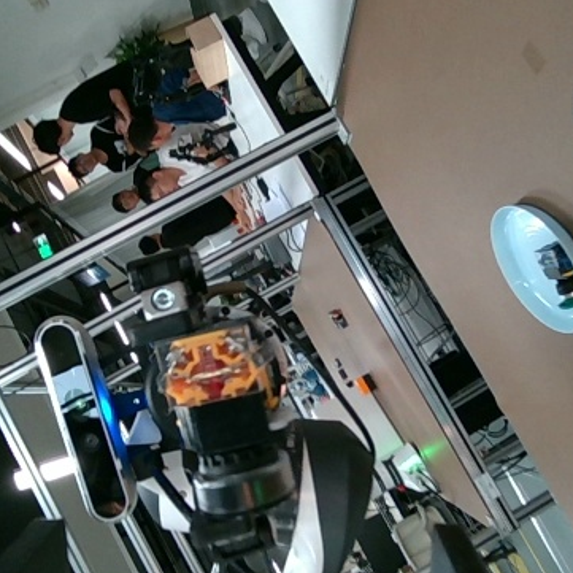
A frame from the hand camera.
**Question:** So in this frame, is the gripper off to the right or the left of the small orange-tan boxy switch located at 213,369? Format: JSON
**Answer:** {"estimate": "right"}

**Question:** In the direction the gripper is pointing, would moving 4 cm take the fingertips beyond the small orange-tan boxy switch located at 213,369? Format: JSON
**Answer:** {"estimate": false}

